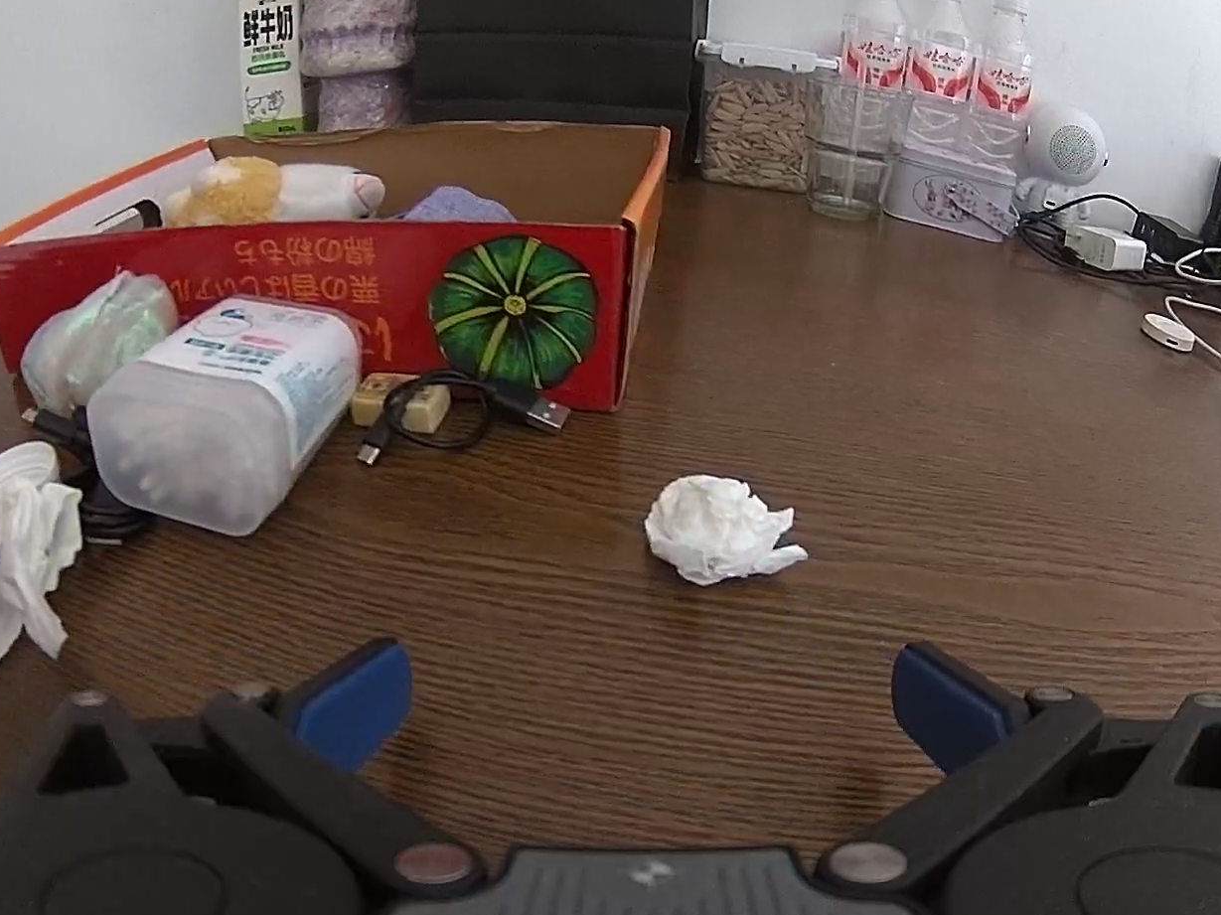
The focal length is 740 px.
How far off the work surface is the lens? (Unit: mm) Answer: The camera is at 138 mm.
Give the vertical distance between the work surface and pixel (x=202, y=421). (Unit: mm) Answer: Its height is 39 mm.
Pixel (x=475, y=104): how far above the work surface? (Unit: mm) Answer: It's 57 mm up.
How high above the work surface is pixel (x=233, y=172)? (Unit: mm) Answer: It's 69 mm up.
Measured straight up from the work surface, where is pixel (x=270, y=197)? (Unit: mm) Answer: It's 53 mm up.
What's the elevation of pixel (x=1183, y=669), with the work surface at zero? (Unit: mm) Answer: It's 0 mm up.
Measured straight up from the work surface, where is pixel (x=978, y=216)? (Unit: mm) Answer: Its height is 18 mm.
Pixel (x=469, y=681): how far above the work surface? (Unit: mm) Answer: It's 0 mm up.
